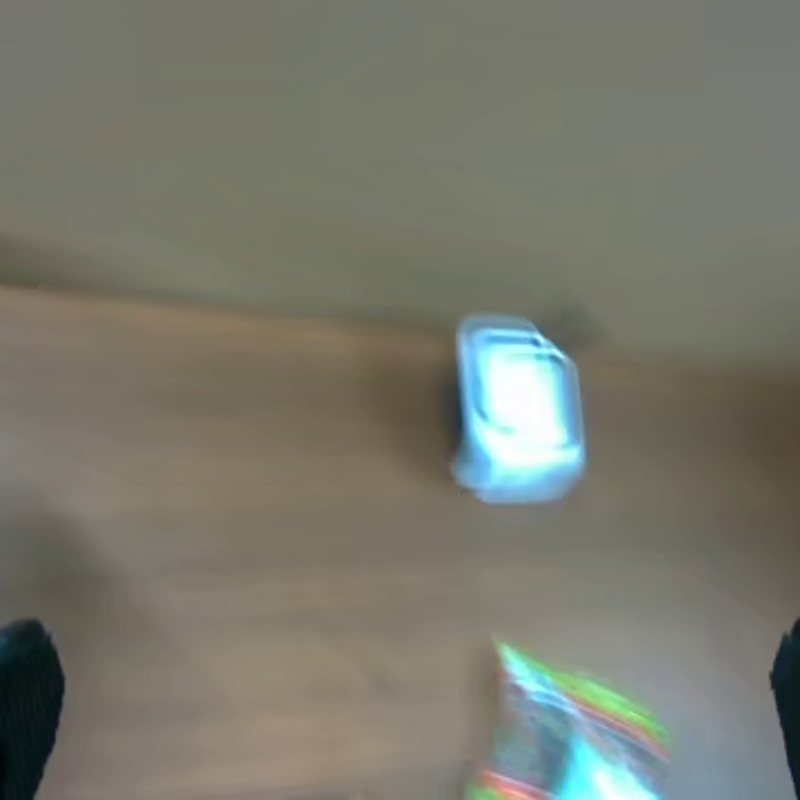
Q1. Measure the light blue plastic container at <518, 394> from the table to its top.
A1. 0.089 m

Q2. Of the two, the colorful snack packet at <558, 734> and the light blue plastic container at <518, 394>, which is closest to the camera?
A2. The colorful snack packet

